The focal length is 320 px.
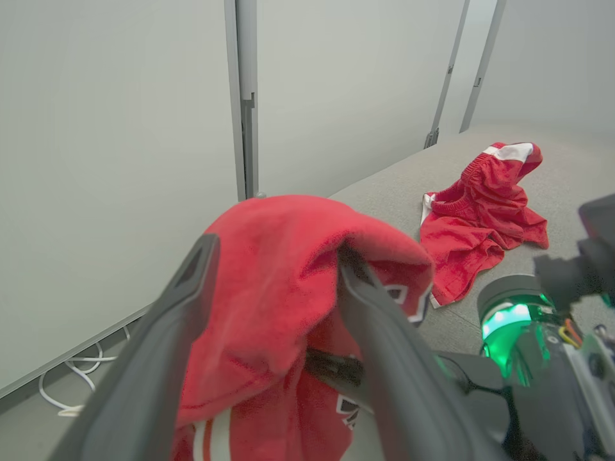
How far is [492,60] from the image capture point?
1.216m

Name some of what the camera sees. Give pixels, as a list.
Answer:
- jersey [271,289]

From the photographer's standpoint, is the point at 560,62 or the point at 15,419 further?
the point at 560,62

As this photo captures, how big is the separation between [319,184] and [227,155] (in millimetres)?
401

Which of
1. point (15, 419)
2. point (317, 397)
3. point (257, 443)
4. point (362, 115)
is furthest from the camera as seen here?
point (362, 115)

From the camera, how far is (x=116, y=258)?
60.4 centimetres

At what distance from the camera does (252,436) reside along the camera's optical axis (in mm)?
104

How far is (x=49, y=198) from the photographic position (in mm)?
471

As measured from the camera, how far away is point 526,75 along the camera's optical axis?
1155 millimetres

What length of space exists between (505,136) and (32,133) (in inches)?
43.80

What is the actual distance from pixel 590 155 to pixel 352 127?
24.63 inches

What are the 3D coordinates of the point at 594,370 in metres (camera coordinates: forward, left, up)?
(0.114, -0.102, -0.050)

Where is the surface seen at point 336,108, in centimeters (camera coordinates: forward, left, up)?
(92.5, -8.5, 36.3)

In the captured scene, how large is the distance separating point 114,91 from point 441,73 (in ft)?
4.220

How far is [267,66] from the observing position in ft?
2.253

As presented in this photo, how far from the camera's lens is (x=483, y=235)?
0.439 m

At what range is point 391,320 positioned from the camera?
2.79 inches

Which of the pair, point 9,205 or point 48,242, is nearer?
point 9,205
